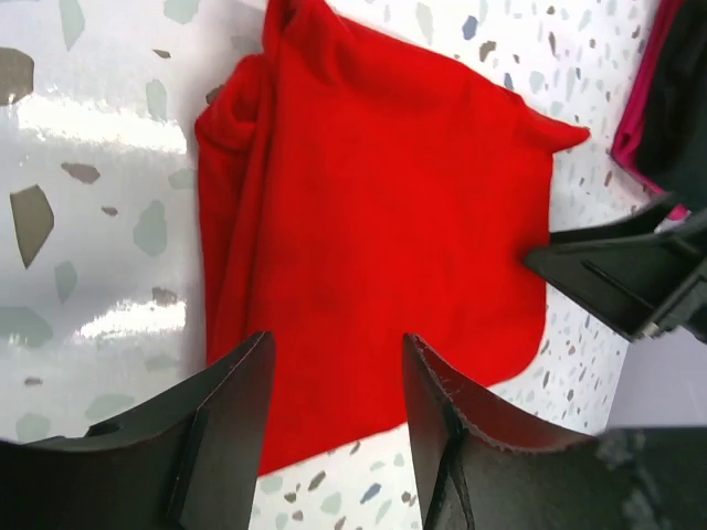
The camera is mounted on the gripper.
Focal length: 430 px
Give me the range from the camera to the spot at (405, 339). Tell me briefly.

The spot at (405, 339) sits 5.3 inches from the camera.

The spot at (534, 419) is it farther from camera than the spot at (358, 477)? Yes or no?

no

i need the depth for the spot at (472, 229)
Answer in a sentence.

Seen from the camera, the spot at (472, 229) lies at a depth of 10.3 inches.

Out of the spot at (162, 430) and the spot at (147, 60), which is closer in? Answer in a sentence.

Between the spot at (162, 430) and the spot at (147, 60), the one more in the foreground is the spot at (162, 430).

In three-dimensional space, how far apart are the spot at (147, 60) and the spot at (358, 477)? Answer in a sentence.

The distance separating the spot at (147, 60) and the spot at (358, 477) is roughly 10.6 inches.

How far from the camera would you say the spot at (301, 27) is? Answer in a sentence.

The camera sees the spot at (301, 27) at a depth of 5.9 inches.

